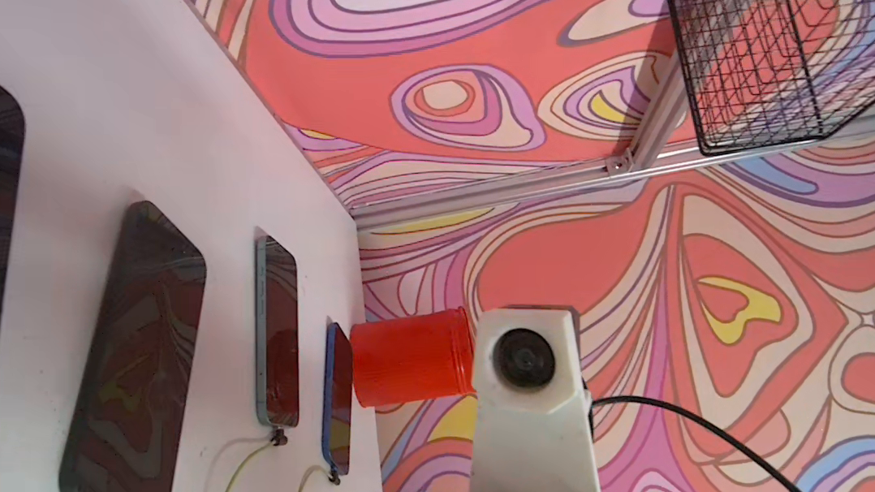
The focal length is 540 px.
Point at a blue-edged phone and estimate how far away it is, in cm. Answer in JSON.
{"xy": [338, 347], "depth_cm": 62.2}
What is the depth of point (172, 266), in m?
0.317
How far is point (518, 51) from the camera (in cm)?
59.1
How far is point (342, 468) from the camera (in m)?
0.577
